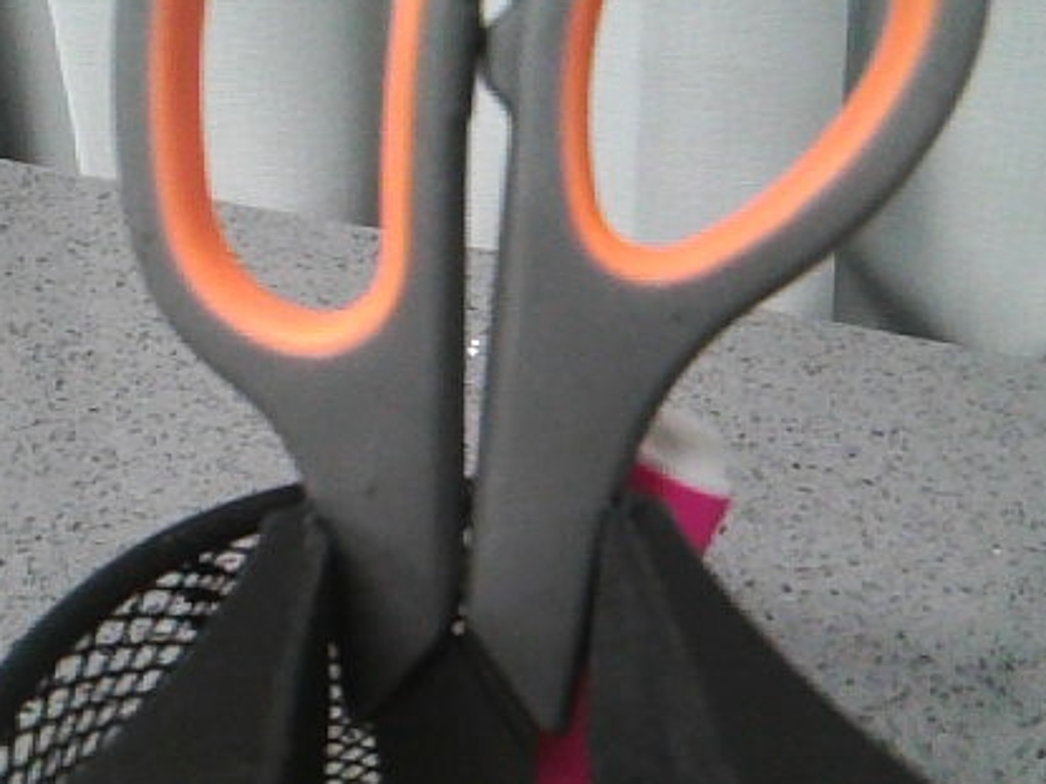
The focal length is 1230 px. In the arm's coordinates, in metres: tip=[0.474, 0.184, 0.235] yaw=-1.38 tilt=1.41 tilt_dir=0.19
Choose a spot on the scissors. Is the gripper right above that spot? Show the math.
Scissors: pixel (555, 331)
Where the gripper would land: (475, 601)
Gap right in the image ≈ 0.006 m
Gap up in the image ≈ -0.003 m
Image right, in the arm's axes = (cos(yaw), sin(yaw)) = (cos(-1.38), sin(-1.38)) = (0.190, -0.982)
Image up, in the arm's axes = (-sin(yaw), cos(yaw)) = (0.982, 0.190)
Move = gap right · image right + gap up · image up = 0.006 · (0.190, -0.982) + (-0.003) · (0.982, 0.190) = (-0.002, -0.006) m
Goal = tip + move = (0.474, 0.184) + (-0.002, -0.006) = (0.472, 0.178) m
Length of the move = √((-0.002)² + (-0.006)²) = 0.006 m
Lined up (within 0.02 m)? 0.006 < 0.02, so yes
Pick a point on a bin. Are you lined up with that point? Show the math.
Bin: pixel (79, 697)
Where the gripper would land: (475, 601)
Gap right in the image ≈ -0.044 m
Gap up in the image ≈ 0.011 m (measured in the arm's xy plane; from this camera angle, the point appears below the landing spot)
Image right, in the arm's axes = (cos(yaw), sin(yaw)) = (cos(-1.38), sin(-1.38)) = (0.190, -0.982)
Image up, in the arm's axes = (-sin(yaw), cos(yaw)) = (0.982, 0.190)
Move = gap right · image right + gap up · image up = -0.044 · (0.190, -0.982) + 0.011 · (0.982, 0.190) = (0.002, 0.045) m
Goal = tip + move = (0.474, 0.184) + (0.002, 0.045) = (0.476, 0.229) m
Length of the move = √(0.002² + 0.045²) = 0.045 m
Lined up (within 0.02 m)? 0.045 ≥ 0.02, so no
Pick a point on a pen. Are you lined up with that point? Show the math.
Pen: pixel (676, 495)
Where the gripper would land: (475, 601)
Gap right in the image ≈ 0.021 m
Gap up in the image ≈ 0.006 m
Image right, in the arm's axes = (cos(yaw), sin(yaw)) = (cos(-1.38), sin(-1.38)) = (0.190, -0.982)
Image up, in the arm's axes = (-sin(yaw), cos(yaw)) = (0.982, 0.190)
Move = gap right · image right + gap up · image up = 0.021 · (0.190, -0.982) + 0.006 · (0.982, 0.190) = (0.010, -0.019) m
Goal = tip + move = (0.474, 0.184) + (0.010, -0.019) = (0.484, 0.165) m
Length of the move = √(0.010² + (-0.019)²) = 0.021 m
Lined up (within 0.02 m)? 0.021 ≥ 0.02, so no
